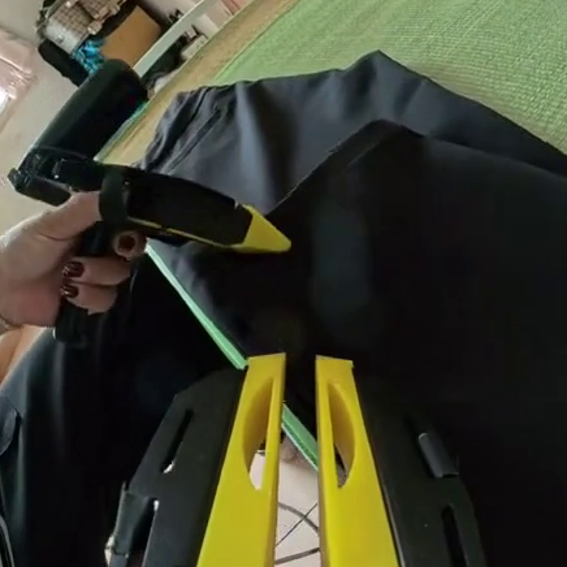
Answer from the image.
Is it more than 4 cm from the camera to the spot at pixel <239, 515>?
yes
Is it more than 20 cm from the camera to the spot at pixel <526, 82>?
yes
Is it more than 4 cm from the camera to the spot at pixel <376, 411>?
yes
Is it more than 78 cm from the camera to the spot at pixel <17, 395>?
no
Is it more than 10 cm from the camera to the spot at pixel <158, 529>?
no
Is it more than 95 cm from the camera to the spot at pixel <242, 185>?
no
